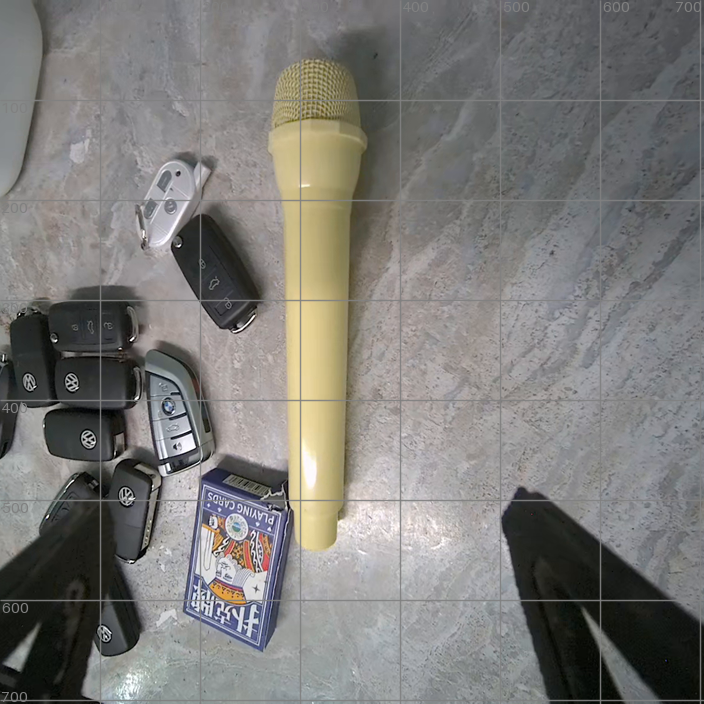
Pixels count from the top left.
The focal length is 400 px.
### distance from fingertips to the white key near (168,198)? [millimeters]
230 mm

